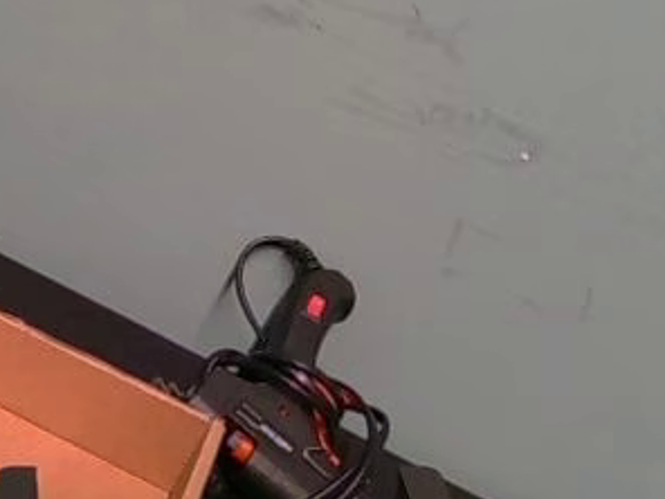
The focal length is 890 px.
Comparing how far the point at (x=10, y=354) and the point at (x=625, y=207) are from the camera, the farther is the point at (x=625, y=207).
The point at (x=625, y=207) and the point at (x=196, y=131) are 18.2 cm apart.
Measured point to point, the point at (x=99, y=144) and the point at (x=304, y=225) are 10.3 cm apart.
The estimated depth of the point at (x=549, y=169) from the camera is 38.0 cm.
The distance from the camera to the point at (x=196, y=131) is 39.4 cm.
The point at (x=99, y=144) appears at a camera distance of 40.4 cm.
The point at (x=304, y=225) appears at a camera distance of 40.3 cm.
